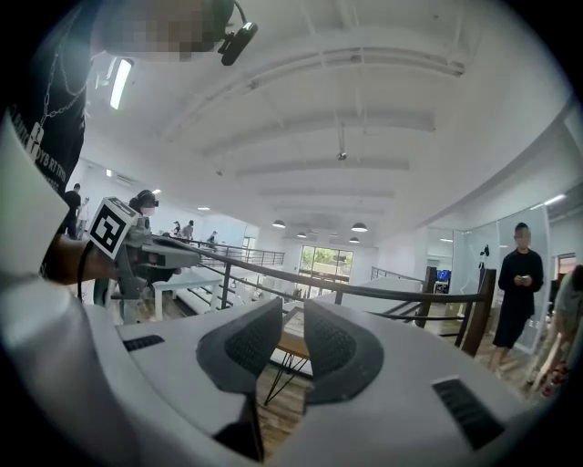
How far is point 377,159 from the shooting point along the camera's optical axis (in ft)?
9.922

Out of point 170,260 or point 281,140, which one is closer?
point 170,260

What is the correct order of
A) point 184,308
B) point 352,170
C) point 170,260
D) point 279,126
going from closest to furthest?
1. point 170,260
2. point 184,308
3. point 279,126
4. point 352,170

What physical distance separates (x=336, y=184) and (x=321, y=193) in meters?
0.754

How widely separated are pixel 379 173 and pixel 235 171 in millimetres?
5073

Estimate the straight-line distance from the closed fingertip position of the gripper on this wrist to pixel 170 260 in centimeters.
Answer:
20.9

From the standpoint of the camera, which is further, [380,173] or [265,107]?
[380,173]

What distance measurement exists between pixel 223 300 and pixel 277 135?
3.303 m

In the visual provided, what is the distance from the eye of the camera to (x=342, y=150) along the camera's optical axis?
2141 millimetres

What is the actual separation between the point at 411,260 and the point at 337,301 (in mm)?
3513

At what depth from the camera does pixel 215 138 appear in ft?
9.834

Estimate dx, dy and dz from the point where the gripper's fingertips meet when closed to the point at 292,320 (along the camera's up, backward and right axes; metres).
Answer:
(-0.585, -0.783, 0.011)

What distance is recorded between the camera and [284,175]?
471.2 cm

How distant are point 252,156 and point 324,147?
218.6cm

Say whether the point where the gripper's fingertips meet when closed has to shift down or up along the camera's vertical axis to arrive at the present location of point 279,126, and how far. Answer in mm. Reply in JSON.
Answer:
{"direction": "up", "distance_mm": 2390}

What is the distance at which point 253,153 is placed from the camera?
371.0 centimetres

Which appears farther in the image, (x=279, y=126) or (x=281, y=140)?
(x=281, y=140)

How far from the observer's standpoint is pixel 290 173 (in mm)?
4512

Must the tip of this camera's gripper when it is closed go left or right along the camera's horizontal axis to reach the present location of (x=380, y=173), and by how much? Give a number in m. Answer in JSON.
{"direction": "right", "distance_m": 2.596}

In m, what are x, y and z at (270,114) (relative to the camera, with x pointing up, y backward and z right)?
(2.404, -2.291, -0.455)

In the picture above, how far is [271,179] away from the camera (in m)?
5.090

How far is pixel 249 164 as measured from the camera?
171.45 inches

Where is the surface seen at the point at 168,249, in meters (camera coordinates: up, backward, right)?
(-0.029, -0.183, -0.208)

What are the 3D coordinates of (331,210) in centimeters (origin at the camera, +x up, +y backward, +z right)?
(104.2, -641.1, 186.1)

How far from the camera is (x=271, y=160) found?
13.216ft

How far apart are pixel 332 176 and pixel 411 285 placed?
3701 millimetres

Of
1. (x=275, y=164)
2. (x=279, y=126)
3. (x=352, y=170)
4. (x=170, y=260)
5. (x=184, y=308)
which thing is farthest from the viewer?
(x=275, y=164)
